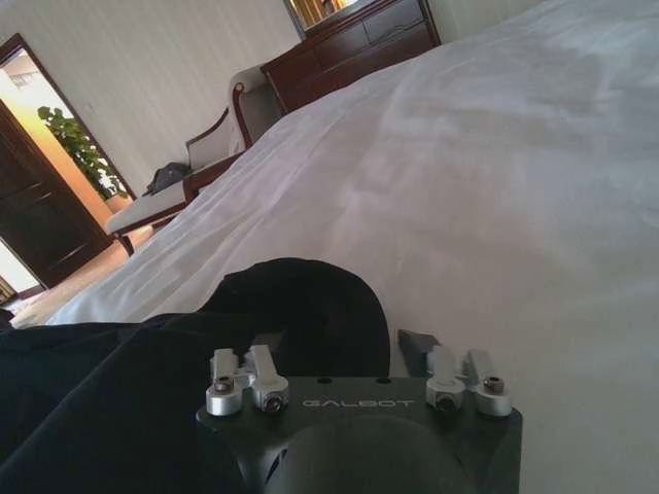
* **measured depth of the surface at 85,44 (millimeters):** 3451
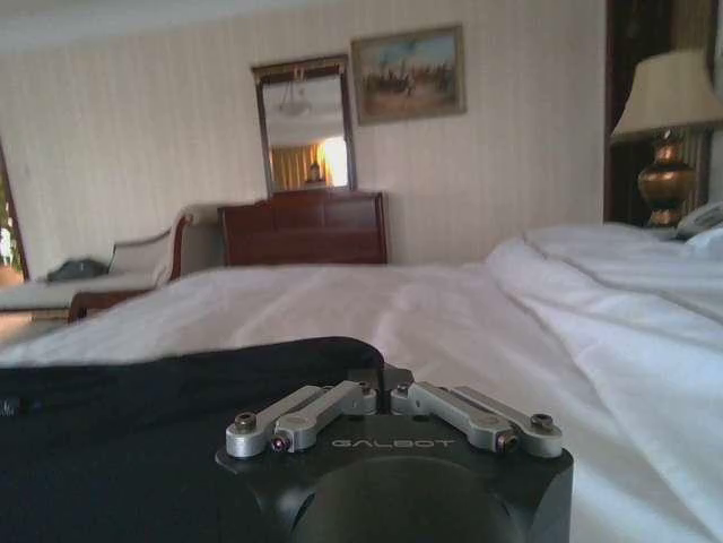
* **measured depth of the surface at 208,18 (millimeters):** 3332
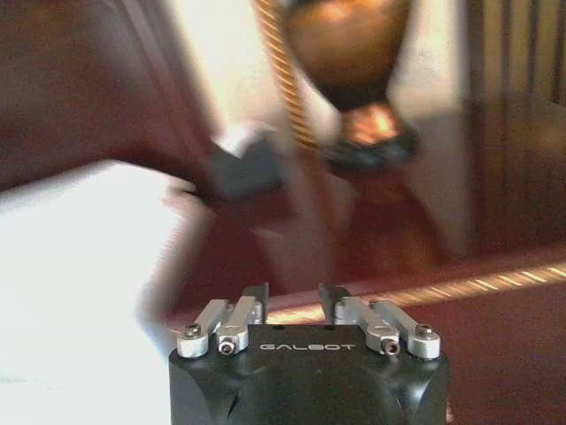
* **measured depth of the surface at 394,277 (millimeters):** 387
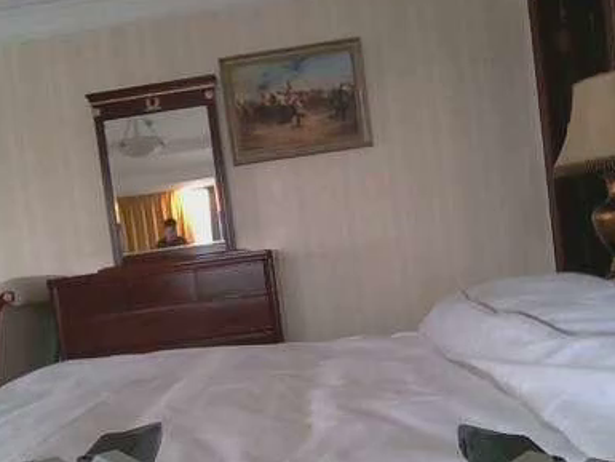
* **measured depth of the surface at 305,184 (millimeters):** 3607
